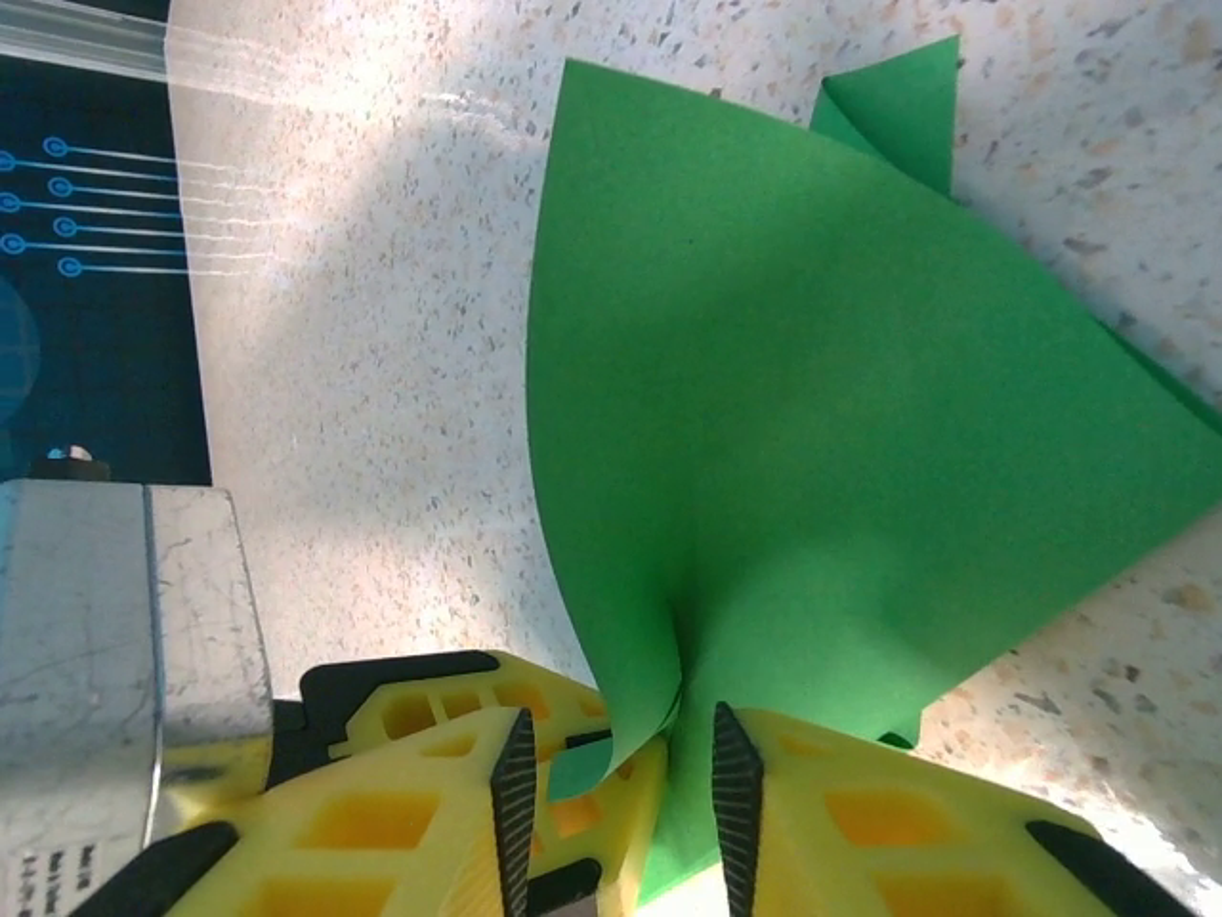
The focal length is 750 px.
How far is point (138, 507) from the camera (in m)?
0.082
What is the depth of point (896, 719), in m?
0.107
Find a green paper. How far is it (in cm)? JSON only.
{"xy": [842, 447], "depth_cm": 10.8}
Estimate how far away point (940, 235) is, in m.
0.093
